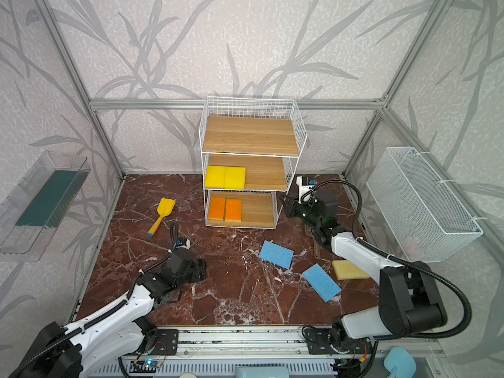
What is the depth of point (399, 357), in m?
0.719
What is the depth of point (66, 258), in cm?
86.4
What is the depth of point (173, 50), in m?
0.834
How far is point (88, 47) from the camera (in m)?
0.820
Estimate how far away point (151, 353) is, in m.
0.727
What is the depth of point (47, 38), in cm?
76.2
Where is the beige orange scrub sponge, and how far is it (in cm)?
(216, 210), 106.0 cm
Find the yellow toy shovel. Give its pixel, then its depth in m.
(164, 208), 1.090 m
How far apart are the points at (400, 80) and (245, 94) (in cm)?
57.6
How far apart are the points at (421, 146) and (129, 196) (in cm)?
119.0
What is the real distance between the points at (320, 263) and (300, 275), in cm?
9.9
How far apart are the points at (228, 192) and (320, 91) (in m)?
0.580
